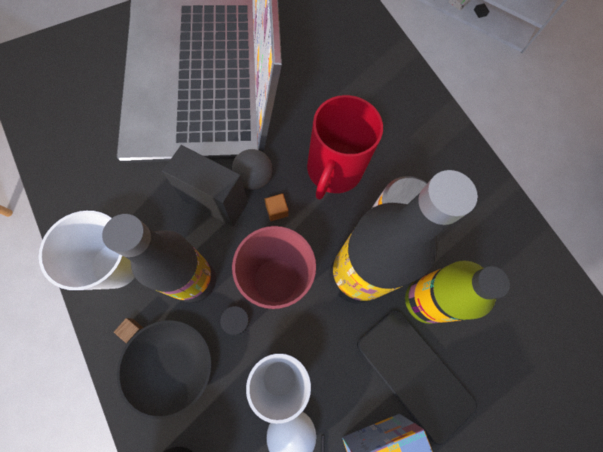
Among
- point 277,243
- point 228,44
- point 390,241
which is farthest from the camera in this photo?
point 228,44

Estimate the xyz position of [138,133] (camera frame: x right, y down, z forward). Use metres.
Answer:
(-0.243, -0.138, 0.543)

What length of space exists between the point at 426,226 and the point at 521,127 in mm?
1640

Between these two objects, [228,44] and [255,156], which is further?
[228,44]

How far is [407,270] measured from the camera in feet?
0.996

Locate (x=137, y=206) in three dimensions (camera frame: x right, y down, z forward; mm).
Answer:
(-235, -28, 521)

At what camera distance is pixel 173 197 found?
528 millimetres

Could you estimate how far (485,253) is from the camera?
0.526 metres

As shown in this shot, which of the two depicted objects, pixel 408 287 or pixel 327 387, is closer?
pixel 327 387

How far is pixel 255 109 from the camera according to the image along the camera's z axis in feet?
1.854

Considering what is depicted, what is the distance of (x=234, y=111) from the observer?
0.561 metres

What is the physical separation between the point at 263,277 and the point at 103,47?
18.46 inches

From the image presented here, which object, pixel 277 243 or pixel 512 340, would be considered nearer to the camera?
pixel 277 243

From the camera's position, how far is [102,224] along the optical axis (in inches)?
17.61

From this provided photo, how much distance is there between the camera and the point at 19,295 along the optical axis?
1261 millimetres

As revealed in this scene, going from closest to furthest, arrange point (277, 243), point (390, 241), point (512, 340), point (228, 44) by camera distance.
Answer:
point (390, 241)
point (277, 243)
point (512, 340)
point (228, 44)

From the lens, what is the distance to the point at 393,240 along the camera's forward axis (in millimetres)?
285

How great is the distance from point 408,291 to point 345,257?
0.162 meters

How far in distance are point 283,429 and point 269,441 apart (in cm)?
2.3

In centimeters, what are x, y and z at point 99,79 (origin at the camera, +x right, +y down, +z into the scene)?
(-32.3, -23.4, 58.1)

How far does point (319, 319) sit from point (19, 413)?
1.228 meters

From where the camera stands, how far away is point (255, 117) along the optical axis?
22.09 inches

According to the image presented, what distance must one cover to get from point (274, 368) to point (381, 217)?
26.6 centimetres
